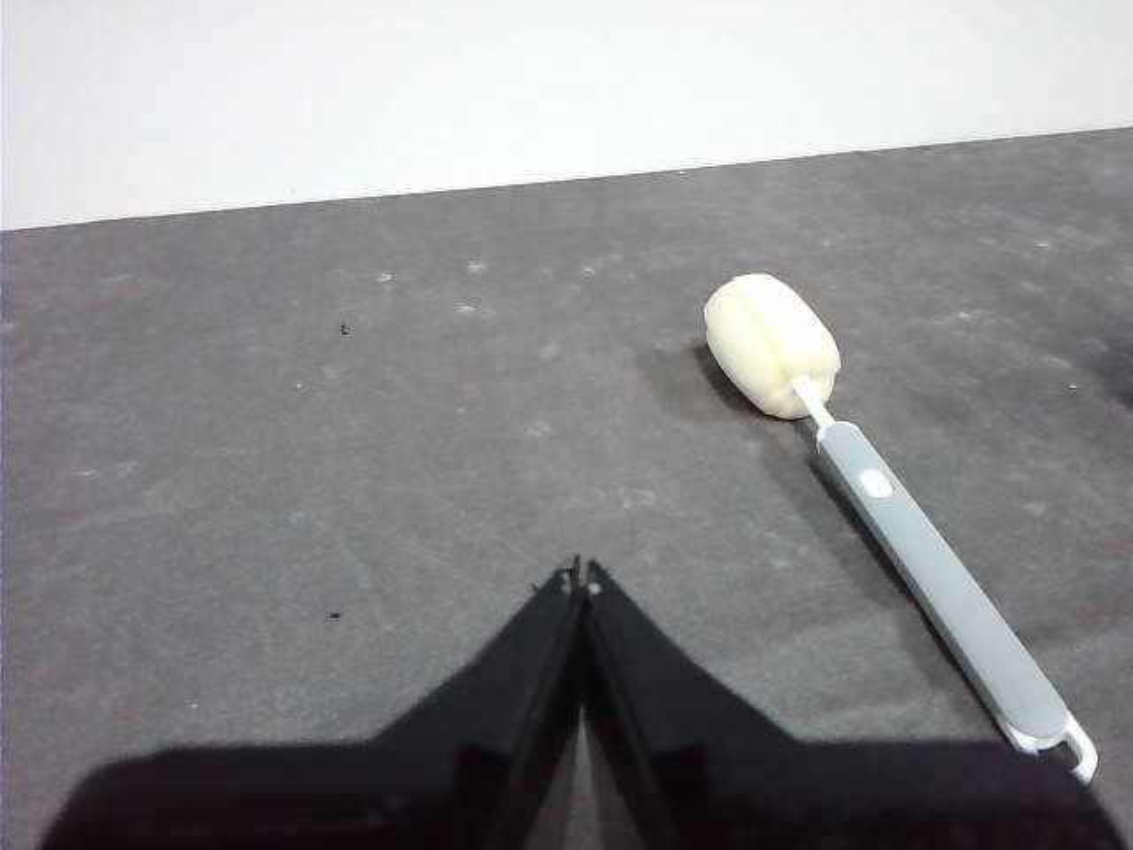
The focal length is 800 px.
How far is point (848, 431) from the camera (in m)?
0.343
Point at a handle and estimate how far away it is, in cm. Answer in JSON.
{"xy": [1032, 716], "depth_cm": 23.5}
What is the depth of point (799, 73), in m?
0.741
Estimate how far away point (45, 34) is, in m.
0.585
